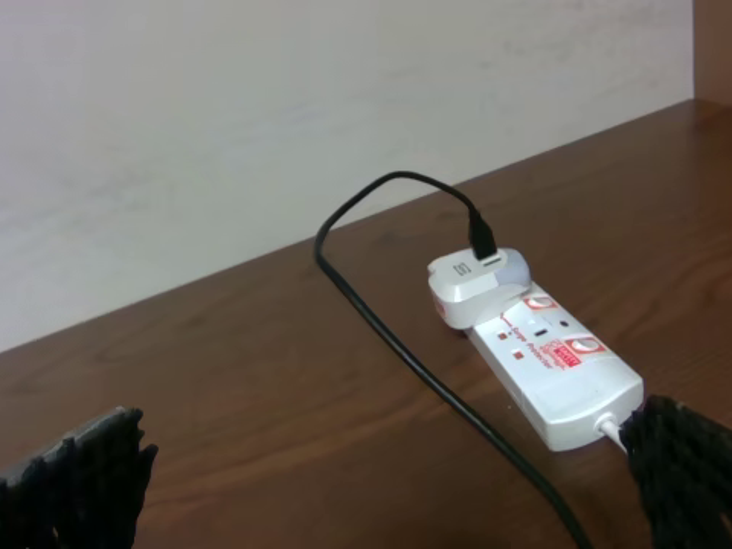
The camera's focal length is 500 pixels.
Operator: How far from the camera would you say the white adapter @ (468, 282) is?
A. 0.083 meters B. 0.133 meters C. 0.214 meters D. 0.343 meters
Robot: D.
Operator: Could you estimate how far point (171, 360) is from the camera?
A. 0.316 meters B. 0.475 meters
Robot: B.
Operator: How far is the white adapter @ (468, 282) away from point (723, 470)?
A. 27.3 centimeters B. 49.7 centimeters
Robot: A.
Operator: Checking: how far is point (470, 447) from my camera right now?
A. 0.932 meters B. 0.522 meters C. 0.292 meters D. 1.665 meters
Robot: C.
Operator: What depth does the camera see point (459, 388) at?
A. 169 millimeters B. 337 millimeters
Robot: B.
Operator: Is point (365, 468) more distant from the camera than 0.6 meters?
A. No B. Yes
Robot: A.
